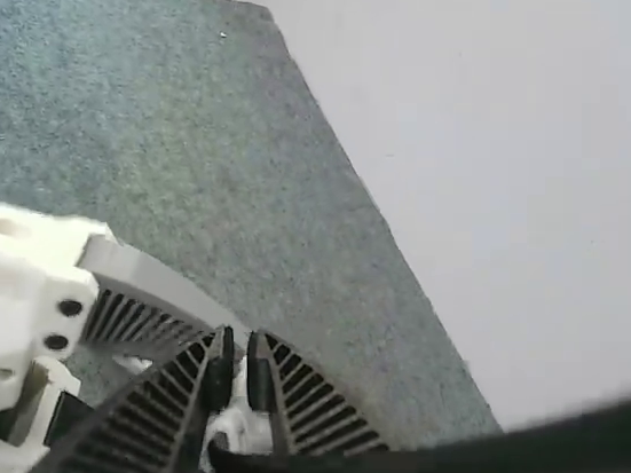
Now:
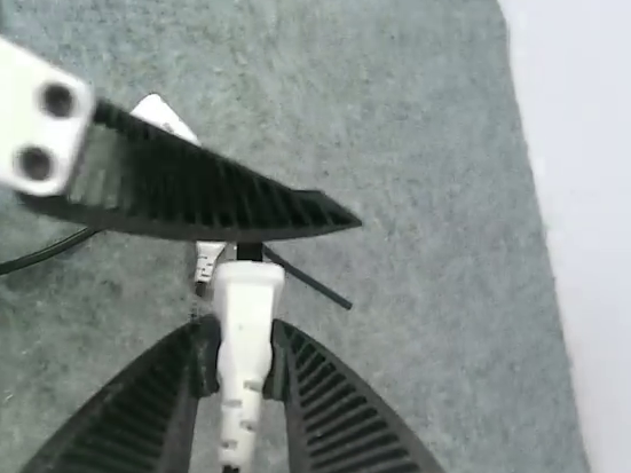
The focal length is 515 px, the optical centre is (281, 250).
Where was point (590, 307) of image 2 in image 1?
[525, 419]
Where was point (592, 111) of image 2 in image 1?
[467, 259]
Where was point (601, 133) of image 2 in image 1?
[480, 273]
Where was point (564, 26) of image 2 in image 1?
[426, 203]
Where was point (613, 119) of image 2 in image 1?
[484, 261]
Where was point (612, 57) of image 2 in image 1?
[467, 218]
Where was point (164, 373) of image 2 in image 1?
on the gripper
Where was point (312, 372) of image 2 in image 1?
on the gripper
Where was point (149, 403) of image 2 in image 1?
on the gripper
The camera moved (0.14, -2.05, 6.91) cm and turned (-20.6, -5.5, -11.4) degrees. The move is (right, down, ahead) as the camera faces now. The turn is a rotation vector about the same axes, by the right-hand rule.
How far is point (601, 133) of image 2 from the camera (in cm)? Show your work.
Match in image 1: (480, 273)
Lens distortion: small
Corrected for the turn = (480, 273) rotated by (20.6, 5.5, 11.4) degrees = (558, 129)
Shift in x = 558 − 601 = -43 px
Pixels from centre = 558 − 281 = 277 px
Depth = (focal length × move right − pixels from centre × move ahead) / shift = (515 × 0.14 − 277 × 6.91) / (-43) = (72.1 − 1914.07) / (-43) = -1841.97 / (-43) = 42.8 cm
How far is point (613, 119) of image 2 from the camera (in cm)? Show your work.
Match in image 1: (484, 261)
Lens distortion: small
Corrected for the turn = (484, 261) rotated by (20.6, 5.5, 11.4) degrees = (567, 117)
Shift in x = 567 − 613 = -46 px
Pixels from centre = 567 − 281 = 286 px
Depth = (focal length × move right − pixels from centre × move ahead) / shift = (515 × 0.14 − 286 × 6.91) / (-46) = (72.1 − 1976.26) / (-46) = -1904.16 / (-46) = 41.4 cm
